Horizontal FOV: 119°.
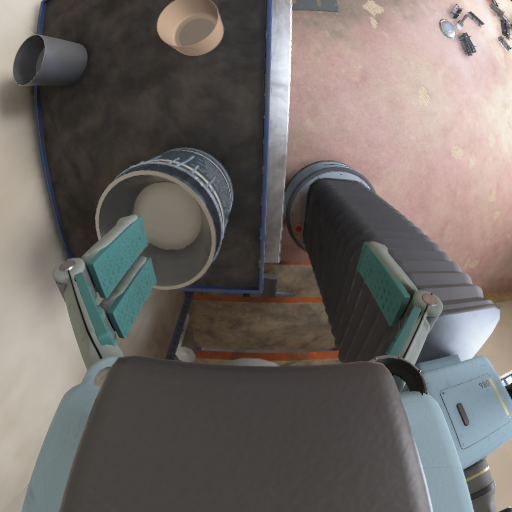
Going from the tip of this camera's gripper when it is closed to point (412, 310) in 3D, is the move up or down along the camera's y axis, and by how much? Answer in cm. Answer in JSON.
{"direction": "down", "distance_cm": 2.3}

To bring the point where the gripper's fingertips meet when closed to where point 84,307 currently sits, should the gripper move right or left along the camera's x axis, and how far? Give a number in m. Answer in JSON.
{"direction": "left", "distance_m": 0.051}

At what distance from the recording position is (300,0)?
2.516ft

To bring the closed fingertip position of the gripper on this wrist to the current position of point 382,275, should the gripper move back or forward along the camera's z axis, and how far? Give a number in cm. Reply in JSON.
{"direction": "back", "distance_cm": 2.7}

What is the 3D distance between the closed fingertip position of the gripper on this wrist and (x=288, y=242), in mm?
1422

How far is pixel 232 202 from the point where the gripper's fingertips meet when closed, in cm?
29.5

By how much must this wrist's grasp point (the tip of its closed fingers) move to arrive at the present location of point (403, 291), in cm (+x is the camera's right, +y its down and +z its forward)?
(6.3, 1.7, -4.2)

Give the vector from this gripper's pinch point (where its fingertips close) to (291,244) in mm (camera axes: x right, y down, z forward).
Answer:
(225, -71, 1412)

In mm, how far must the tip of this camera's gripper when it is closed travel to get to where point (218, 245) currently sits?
175

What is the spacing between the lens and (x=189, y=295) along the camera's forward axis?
1.231 meters

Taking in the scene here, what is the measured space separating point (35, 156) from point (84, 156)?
133mm

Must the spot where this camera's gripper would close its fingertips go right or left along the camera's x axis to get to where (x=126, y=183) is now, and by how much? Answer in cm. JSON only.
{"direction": "left", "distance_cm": 14.9}

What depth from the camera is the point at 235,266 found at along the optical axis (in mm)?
479

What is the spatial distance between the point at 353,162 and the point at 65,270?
144.7cm

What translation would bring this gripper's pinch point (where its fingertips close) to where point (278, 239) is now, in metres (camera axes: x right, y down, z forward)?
(0.045, -0.031, 0.351)

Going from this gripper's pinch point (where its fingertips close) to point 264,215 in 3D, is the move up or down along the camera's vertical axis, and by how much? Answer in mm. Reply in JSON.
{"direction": "up", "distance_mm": 67}

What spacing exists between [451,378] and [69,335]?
2.723ft

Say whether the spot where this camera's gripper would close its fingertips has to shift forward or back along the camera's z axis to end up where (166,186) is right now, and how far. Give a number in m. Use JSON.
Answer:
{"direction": "forward", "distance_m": 0.163}

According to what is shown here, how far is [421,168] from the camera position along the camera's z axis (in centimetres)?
124.3

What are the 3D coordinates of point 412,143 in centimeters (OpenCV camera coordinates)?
(94.4, -67.9, 116.8)
